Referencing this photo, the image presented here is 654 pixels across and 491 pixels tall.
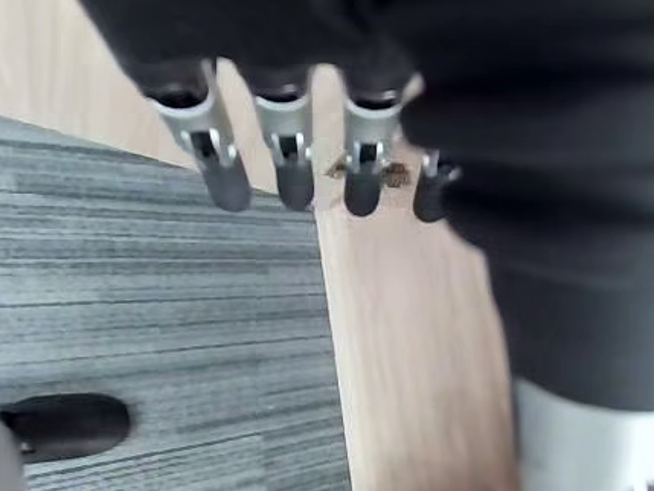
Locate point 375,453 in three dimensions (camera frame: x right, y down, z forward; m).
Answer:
(0.063, 0.269, 0.570)

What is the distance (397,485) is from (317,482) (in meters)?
0.105

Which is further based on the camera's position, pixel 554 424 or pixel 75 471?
pixel 75 471

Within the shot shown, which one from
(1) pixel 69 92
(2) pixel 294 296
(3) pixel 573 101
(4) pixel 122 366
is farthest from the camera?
(2) pixel 294 296

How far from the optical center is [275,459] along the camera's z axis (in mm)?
572

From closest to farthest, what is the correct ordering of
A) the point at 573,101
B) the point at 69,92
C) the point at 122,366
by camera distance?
the point at 573,101 → the point at 69,92 → the point at 122,366

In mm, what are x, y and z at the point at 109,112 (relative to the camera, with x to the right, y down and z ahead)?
(-208, -126, 484)

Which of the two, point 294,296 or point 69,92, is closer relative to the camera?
point 69,92

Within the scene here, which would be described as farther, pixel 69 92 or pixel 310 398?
pixel 310 398

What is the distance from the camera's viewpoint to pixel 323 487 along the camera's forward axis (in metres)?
0.585

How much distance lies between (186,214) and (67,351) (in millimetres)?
212

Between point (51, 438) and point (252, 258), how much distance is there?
30.1 cm

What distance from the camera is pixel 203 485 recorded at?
53.1 cm

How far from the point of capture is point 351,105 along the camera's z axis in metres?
0.129

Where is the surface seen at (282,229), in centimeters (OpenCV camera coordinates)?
(-6.2, -2.2, 67.3)

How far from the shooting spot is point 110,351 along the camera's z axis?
0.540 metres

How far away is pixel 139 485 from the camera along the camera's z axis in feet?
1.666

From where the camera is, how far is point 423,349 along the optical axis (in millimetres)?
642

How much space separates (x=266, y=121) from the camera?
0.462ft

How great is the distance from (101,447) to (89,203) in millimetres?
280

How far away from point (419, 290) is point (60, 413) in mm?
462

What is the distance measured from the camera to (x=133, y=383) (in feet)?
1.762

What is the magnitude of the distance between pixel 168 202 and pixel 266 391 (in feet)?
0.895
